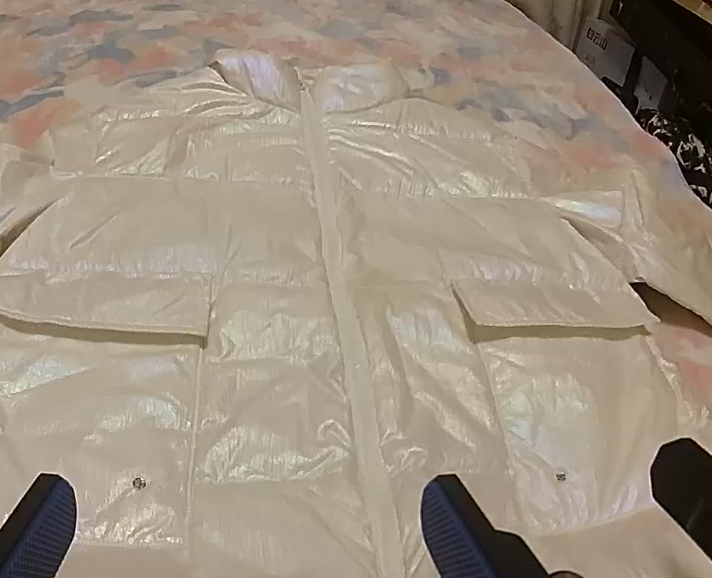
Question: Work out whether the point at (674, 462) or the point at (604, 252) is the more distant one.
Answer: The point at (604, 252).

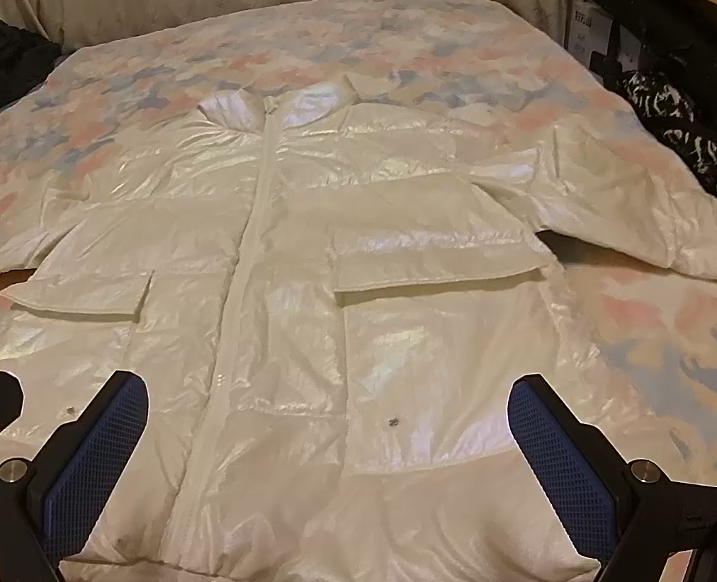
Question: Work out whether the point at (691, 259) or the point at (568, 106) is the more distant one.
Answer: The point at (568, 106).

